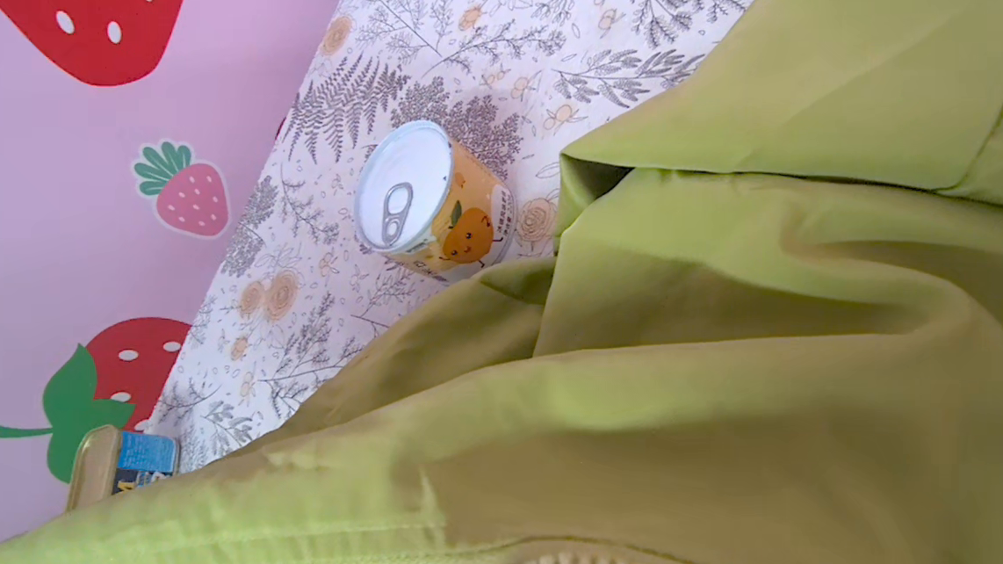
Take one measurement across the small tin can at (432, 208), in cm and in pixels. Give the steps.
Real size ≈ 7.0 cm
Edges: (391, 258), (476, 158)
Size in the image = √((476 − 391)² + (258 − 158)²) = 131 px
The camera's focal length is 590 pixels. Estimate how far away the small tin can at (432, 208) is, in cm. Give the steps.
Depth = focal length × real size ÷ size in the image = 590 × 7.0 ÷ 131 = 31.5 cm
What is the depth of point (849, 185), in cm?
17.9
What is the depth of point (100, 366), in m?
0.54
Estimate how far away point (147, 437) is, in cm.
46.1
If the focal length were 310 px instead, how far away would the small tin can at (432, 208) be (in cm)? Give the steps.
Depth = focal length × real size ÷ size in the image = 310 × 7.0 ÷ 131 = 16.6 cm
